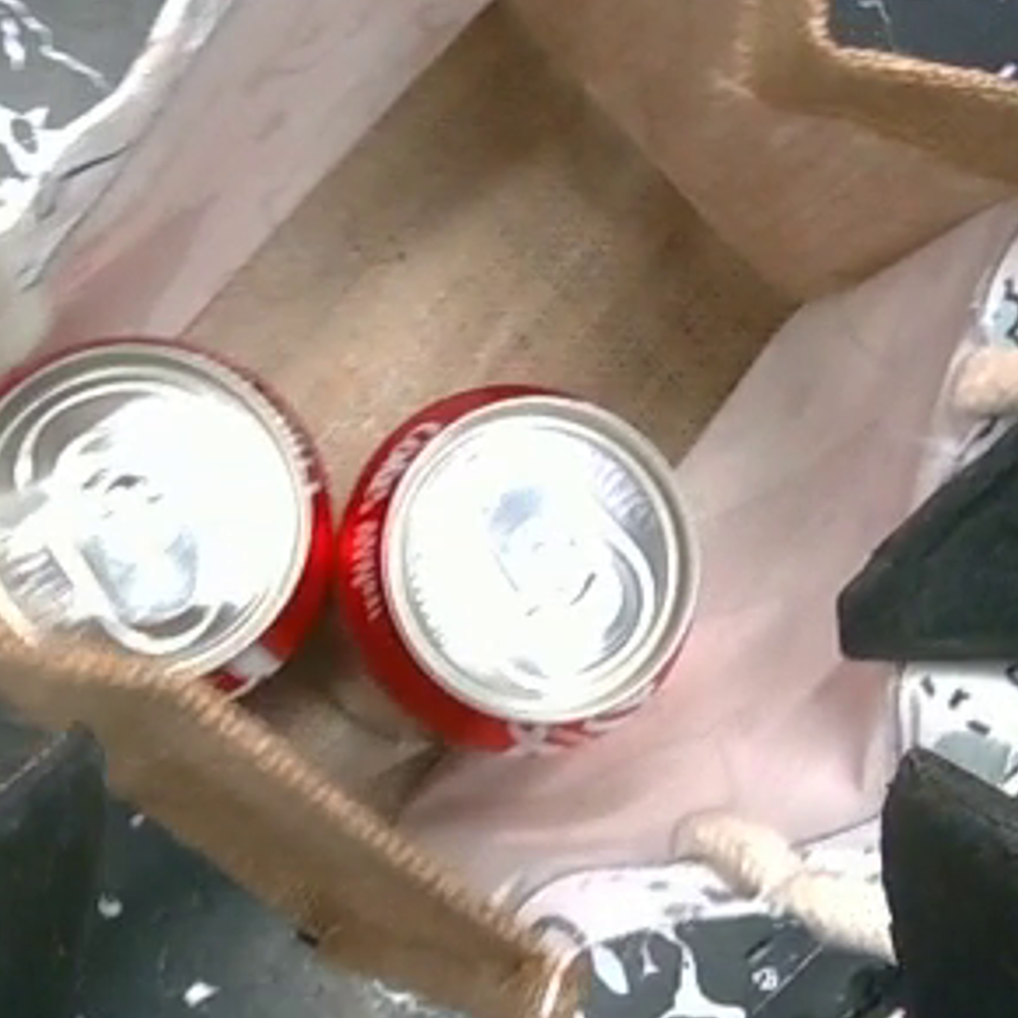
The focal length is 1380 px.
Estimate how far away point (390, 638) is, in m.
0.23
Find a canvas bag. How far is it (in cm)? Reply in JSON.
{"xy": [495, 103], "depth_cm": 34.6}
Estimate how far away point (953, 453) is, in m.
0.24
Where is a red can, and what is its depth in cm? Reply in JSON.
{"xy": [515, 529], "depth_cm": 22.7}
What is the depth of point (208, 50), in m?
0.20
